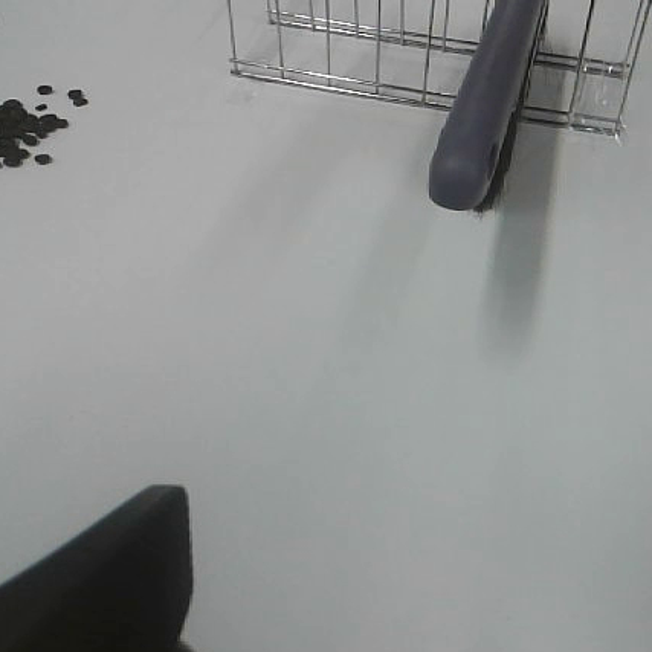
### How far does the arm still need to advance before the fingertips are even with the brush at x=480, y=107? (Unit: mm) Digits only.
277

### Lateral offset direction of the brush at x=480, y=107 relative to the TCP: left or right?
right

